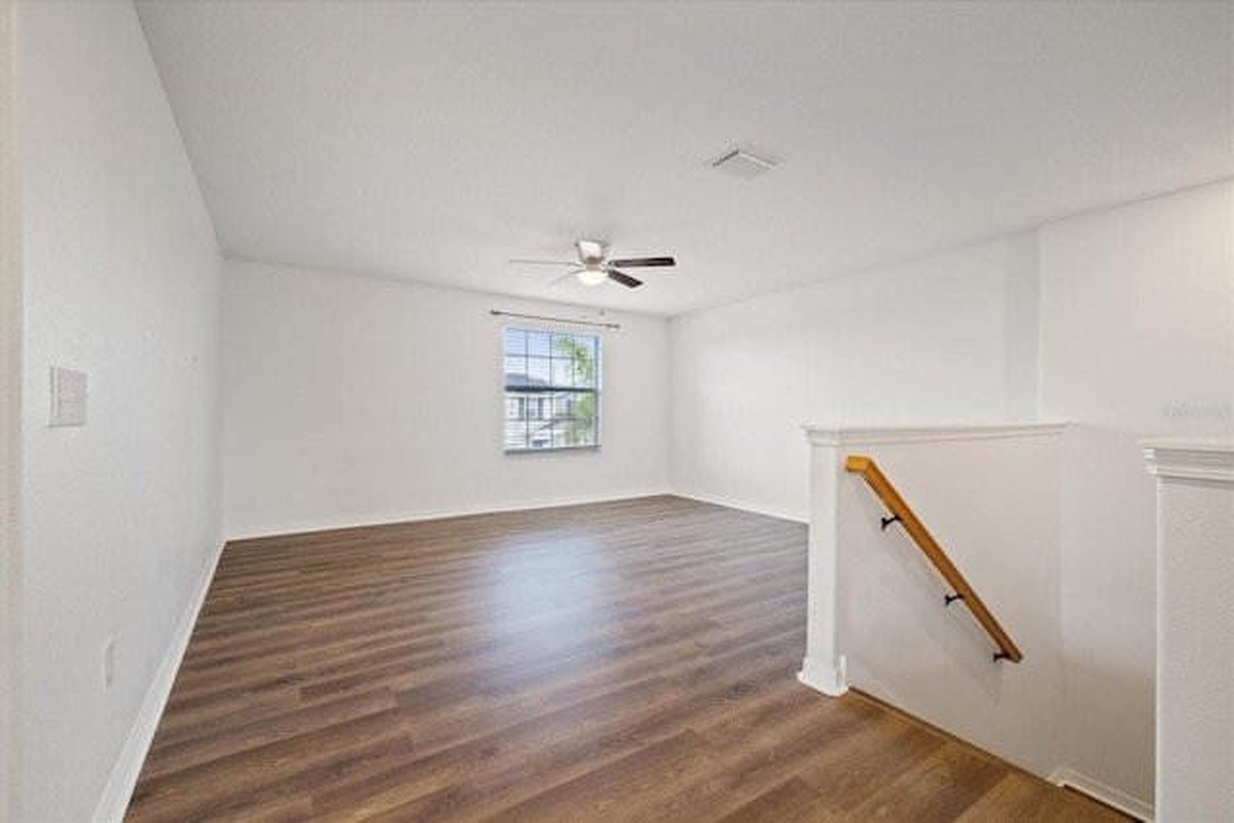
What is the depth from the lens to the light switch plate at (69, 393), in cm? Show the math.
Edges: (65, 368), (65, 427)
Actual span across the view ≈ 13.6 cm
Span in the image = 427 − 368 = 59 px
Focal length ≈ 520 px
Depth = focal length × actual span ÷ span in the image = 520 × 13.6 ÷ 59 = 119.9 cm
